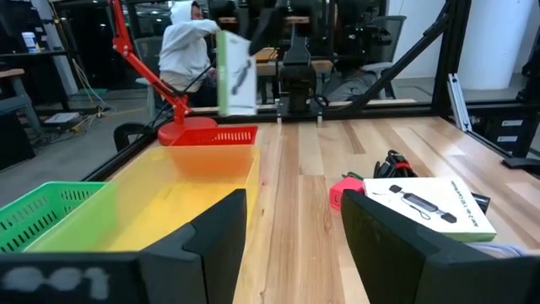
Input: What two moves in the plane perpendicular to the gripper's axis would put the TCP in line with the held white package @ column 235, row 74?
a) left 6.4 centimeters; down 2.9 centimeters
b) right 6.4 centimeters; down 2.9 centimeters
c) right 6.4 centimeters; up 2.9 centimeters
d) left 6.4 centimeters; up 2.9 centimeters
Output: d
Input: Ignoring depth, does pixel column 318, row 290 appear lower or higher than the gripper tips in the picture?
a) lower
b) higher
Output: a
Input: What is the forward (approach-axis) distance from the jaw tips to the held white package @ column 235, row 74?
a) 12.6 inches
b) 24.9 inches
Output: a
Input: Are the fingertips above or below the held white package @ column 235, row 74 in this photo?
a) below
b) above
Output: a
